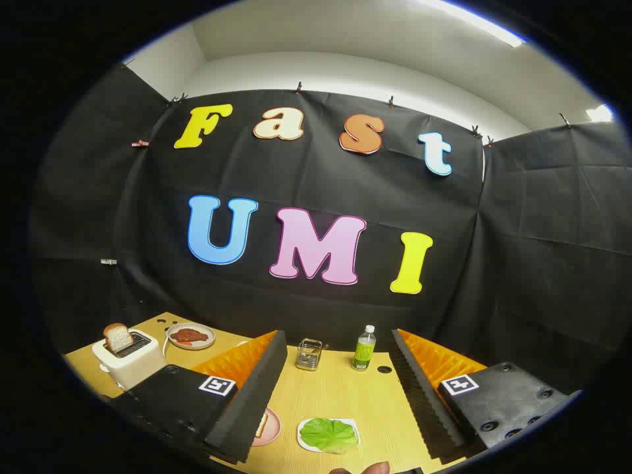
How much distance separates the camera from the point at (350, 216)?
Approximately 84.4cm.

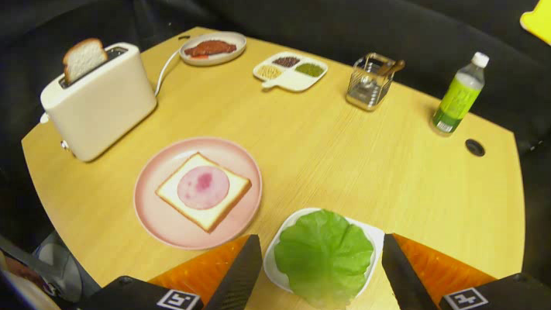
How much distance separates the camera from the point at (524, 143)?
Approximately 53.6cm.

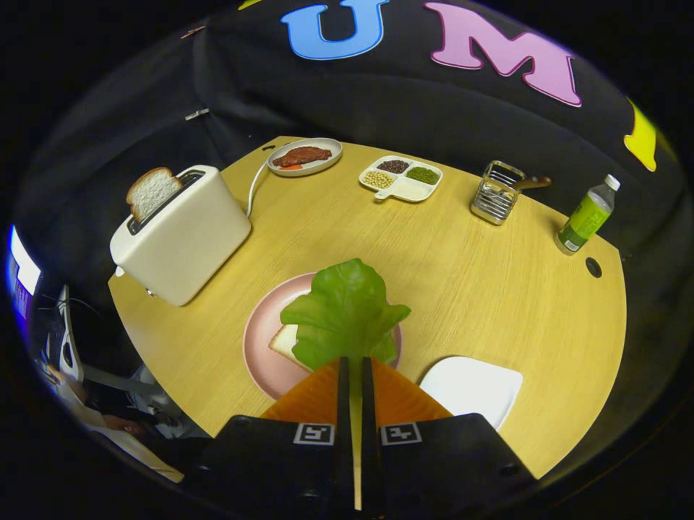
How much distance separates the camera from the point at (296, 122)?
Approximately 68.7cm.

